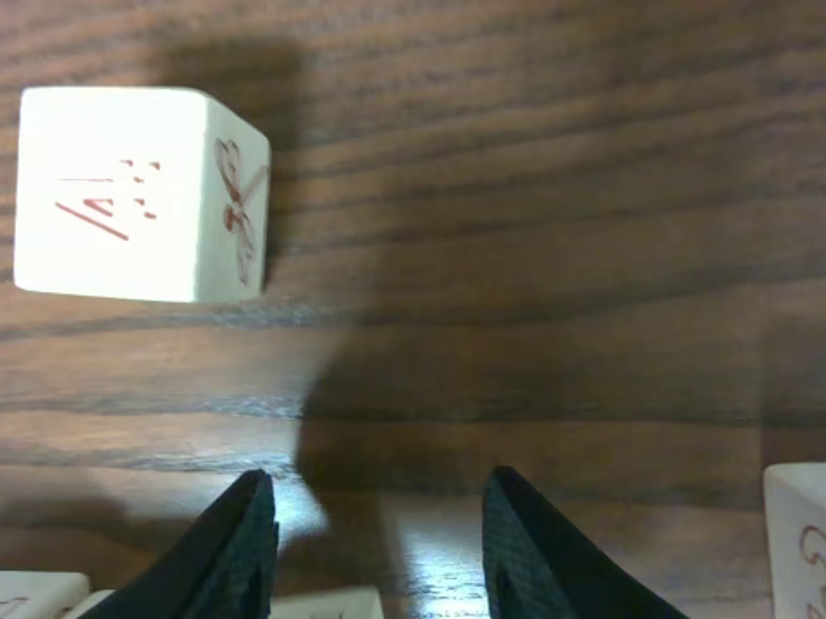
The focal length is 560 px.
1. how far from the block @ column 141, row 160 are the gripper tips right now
67 millimeters
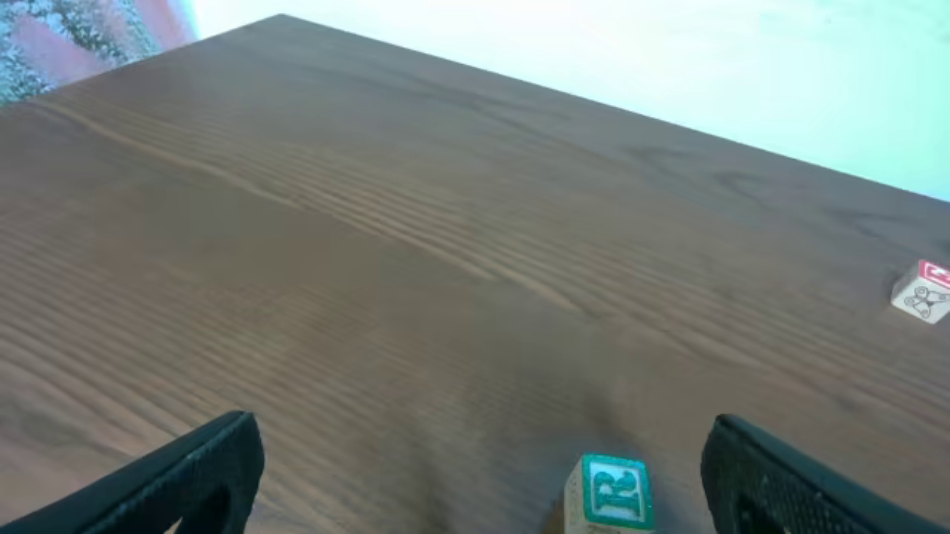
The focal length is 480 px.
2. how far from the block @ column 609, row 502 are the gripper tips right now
135 millimeters
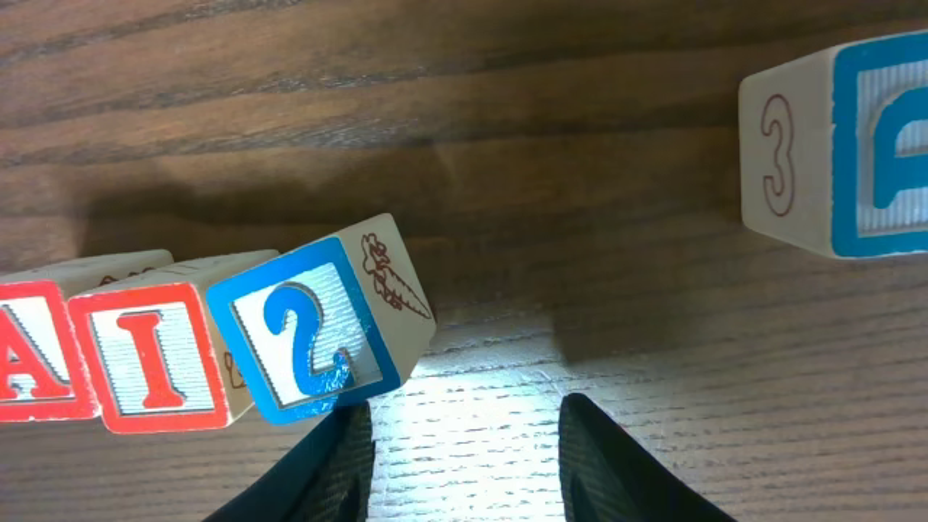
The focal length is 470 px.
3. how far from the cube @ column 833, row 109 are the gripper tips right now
81 millimeters
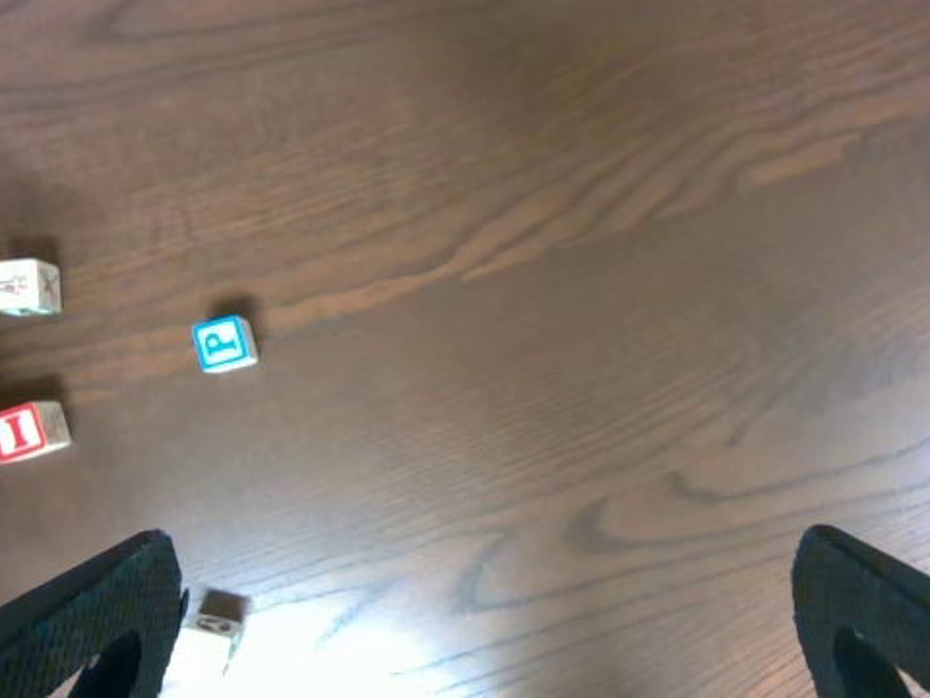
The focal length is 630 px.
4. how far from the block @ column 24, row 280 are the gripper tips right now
417 millimeters
